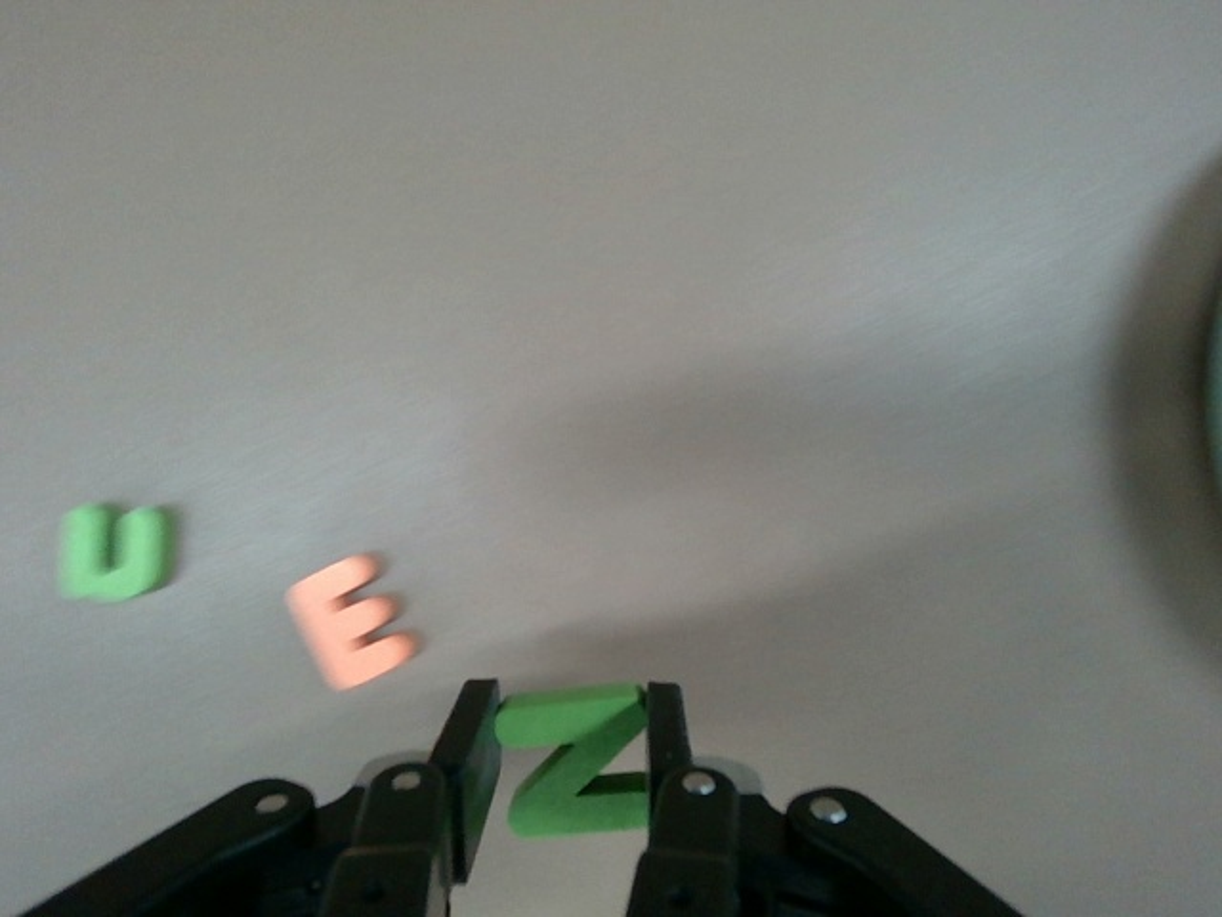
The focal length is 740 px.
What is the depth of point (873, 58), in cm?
20.2
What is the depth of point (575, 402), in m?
0.20
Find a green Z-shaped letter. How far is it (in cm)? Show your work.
Location: (566, 797)
Edges: (568, 691), (581, 831)
Apparent size = √((581 - 568)² + (831 - 691)²) = 141 px
Physical size ≈ 3.1 cm
Distance = focal length × physical size / apparent size = 740 × 3.1 / 141 = 16.3 cm
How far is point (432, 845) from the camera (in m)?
0.10
